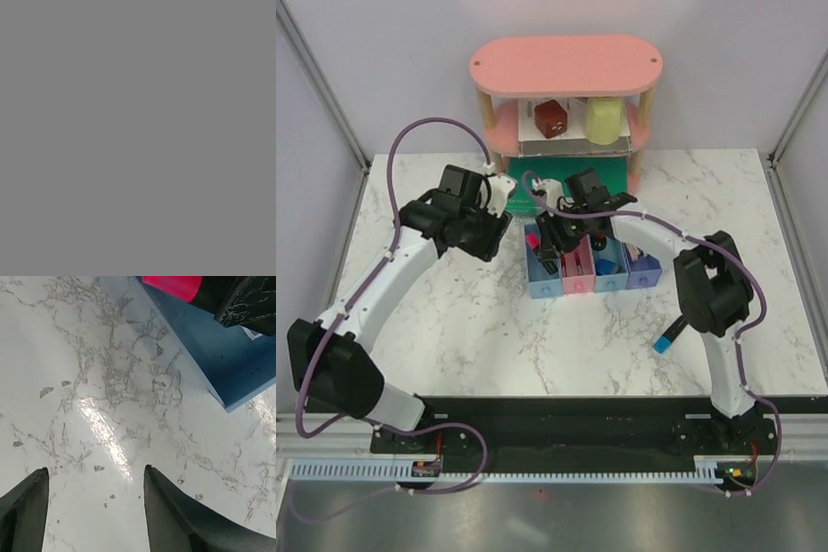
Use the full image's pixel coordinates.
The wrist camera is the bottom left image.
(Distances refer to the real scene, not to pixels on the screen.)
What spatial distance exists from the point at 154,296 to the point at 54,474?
0.19 metres

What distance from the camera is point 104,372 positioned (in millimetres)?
309

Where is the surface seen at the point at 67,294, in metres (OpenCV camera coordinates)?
(-0.064, -0.107, 0.295)

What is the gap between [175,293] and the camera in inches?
8.03

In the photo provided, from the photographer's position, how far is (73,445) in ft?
1.05

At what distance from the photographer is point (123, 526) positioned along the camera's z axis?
33.9 cm

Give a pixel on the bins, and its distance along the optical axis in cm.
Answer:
[245, 366], 29.9 cm

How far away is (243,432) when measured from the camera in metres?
0.32

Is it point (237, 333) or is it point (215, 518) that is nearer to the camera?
point (215, 518)

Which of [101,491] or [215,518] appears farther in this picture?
[101,491]

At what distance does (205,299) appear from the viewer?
207 mm

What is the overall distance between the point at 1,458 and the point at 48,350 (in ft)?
0.40

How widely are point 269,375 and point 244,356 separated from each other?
65 mm

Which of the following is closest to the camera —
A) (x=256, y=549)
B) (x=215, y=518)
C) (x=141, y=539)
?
(x=256, y=549)

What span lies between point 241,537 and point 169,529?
0.03 metres

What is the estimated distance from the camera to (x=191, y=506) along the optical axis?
98 millimetres

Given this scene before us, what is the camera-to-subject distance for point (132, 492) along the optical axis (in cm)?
33.2

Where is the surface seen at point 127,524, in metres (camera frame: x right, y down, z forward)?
(-0.012, 0.116, 0.339)
